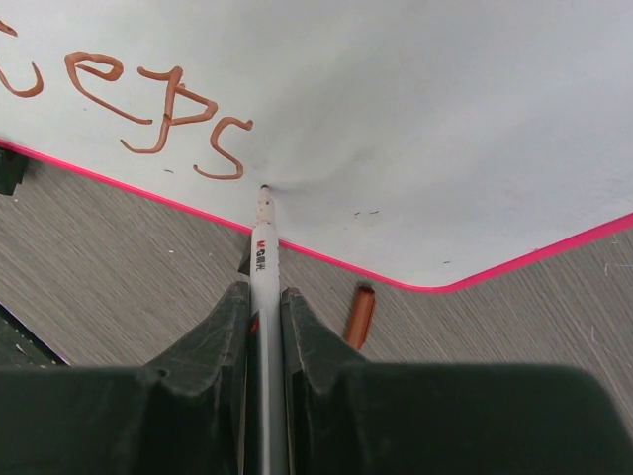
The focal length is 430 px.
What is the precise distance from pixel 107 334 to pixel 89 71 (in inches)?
7.06

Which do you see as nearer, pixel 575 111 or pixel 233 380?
pixel 233 380

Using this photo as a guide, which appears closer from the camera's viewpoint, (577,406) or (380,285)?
(577,406)

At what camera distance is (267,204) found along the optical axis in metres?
0.168

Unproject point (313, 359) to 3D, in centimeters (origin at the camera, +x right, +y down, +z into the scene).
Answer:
(-0.1, 2.4, 8.2)

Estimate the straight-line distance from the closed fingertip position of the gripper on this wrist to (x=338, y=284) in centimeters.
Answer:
12.8

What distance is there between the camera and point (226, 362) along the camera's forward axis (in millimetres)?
80

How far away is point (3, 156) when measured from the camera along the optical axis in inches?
7.46

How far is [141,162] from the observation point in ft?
0.617

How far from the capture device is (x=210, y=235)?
251 millimetres

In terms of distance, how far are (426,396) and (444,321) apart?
272mm

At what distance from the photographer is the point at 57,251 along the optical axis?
24.1cm

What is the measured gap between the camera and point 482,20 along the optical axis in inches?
3.96

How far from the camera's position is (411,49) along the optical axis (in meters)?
0.111

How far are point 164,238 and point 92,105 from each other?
105mm

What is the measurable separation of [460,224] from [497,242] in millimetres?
21

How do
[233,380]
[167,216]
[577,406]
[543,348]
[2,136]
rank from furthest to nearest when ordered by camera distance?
[543,348] → [167,216] → [2,136] → [233,380] → [577,406]

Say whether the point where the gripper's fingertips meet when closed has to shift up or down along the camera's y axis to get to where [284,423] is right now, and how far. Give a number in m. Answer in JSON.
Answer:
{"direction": "down", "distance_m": 0.022}

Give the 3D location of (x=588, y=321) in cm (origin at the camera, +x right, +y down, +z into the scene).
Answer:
(18.3, 5.7, 30.6)

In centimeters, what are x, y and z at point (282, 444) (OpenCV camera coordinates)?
(-0.7, 4.5, 9.2)

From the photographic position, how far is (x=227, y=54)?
123 mm

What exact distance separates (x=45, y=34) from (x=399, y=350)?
0.259 metres

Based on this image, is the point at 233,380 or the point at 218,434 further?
the point at 233,380

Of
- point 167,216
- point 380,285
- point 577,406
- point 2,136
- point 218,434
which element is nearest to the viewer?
point 577,406

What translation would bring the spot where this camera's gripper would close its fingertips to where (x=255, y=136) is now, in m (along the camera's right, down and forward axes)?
(-0.005, -0.057, 0.007)

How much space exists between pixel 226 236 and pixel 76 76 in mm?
126

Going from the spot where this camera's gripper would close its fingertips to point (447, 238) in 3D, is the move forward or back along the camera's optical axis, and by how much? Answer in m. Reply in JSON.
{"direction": "forward", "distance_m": 0.045}
